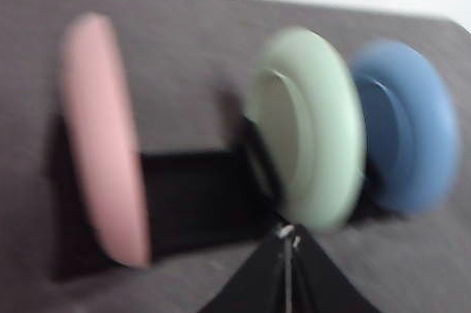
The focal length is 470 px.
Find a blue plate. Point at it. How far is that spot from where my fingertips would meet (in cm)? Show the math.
Where the fingertips would meet: at (291, 240), depth ~ 12.3 cm
Blue plate: at (413, 141), depth ~ 45.1 cm
Forward = object depth - fingertip depth = 45.1 - 12.3 = 32.8 cm
Right of the fingertips ~ 11.8 cm
Down from the fingertips ~ -1.6 cm
Distance = sqrt(forward**2 + right**2 + down**2) = sqrt(32.8**2 + 11.8**2 + (-1.6)**2) = 34.9 cm
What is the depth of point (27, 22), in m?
0.58
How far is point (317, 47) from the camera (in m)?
0.41
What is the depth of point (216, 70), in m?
0.66
